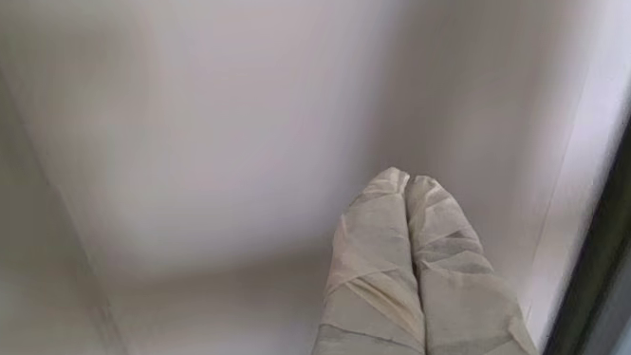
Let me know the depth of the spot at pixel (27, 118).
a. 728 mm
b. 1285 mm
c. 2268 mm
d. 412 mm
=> d
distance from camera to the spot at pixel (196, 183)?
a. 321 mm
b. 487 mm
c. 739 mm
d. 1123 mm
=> b
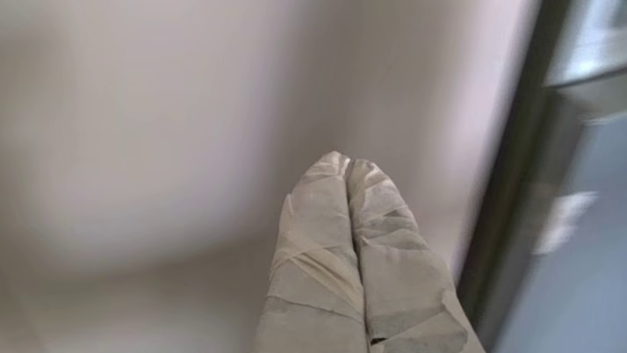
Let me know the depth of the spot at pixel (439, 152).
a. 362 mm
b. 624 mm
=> b
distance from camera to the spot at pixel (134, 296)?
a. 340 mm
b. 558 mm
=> b
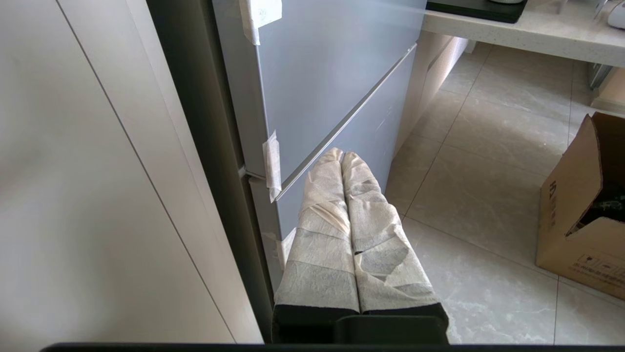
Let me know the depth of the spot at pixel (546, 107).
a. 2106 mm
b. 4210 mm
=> a
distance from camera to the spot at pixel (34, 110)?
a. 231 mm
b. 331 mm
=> a
